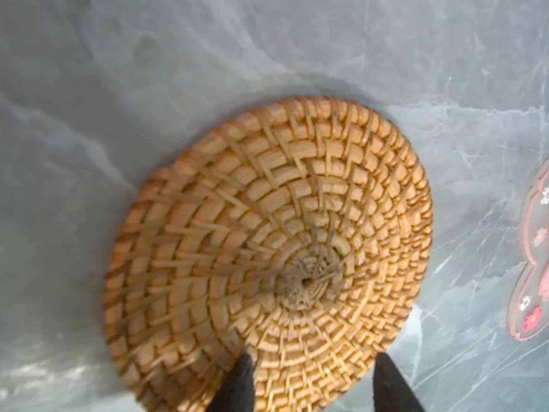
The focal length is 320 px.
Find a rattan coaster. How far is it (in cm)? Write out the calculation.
Position in the image: (270, 257)
Opposite edges: (121, 375), (418, 160)
Apparent span = √((418 - 121)² + (375 - 160)²) = 367 px
True span ≈ 10.5 cm
Distance from the camera = focal length × true span / apparent span = 320 × 10.5 / 367 = 9.2 cm
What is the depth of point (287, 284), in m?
0.096
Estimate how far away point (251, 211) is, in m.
0.085
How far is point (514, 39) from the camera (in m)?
0.123
